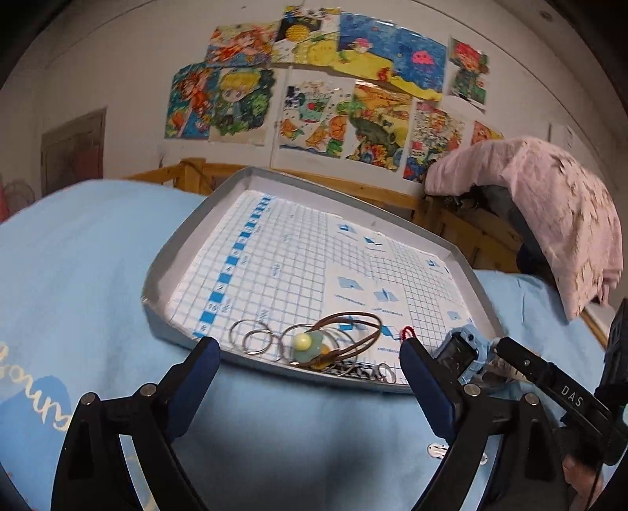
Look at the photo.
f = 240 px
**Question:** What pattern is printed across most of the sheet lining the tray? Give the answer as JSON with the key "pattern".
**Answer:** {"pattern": "grid"}

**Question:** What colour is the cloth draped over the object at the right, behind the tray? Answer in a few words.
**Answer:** Pale pink

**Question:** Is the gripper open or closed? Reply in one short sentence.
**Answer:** The gripper is open.

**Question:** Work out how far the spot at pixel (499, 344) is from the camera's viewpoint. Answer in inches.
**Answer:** 6.0

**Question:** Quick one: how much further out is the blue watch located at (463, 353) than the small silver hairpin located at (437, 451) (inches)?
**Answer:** 1.3

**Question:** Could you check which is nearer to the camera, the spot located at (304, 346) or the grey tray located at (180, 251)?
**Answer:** spot located at (304, 346)

